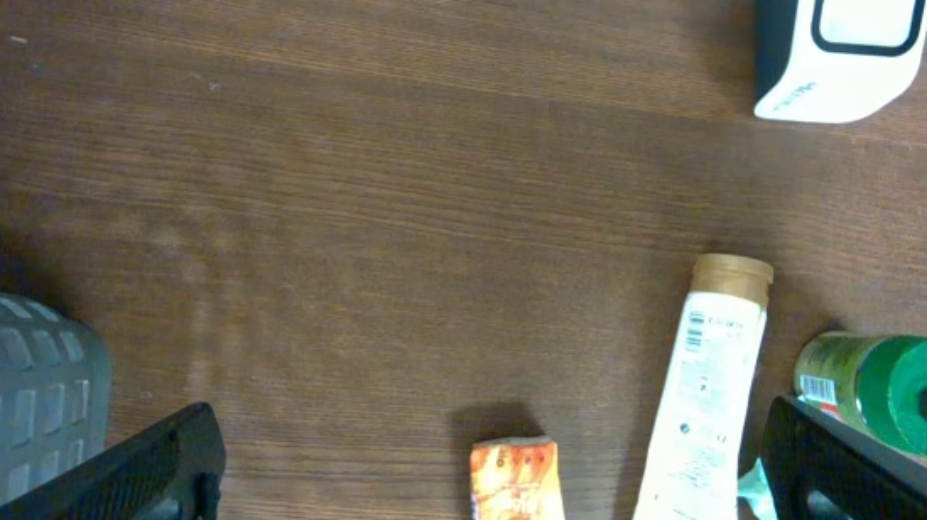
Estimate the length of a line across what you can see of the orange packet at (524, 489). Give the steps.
Actual span ≈ 5.3 cm
Edge pixels: (471, 494), (559, 487)
Apparent span = sqrt((559 - 471)^2 + (494 - 487)^2) = 88 px
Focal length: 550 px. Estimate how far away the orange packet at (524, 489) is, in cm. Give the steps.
Distance = focal length * actual span / apparent span = 550 * 5.3 / 88 = 33.1 cm
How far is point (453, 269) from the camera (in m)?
0.369
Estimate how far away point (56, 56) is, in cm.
36.2
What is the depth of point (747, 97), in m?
0.408
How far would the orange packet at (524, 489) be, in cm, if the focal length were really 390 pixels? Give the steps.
Distance = focal length * actual span / apparent span = 390 * 5.3 / 88 = 23.5 cm
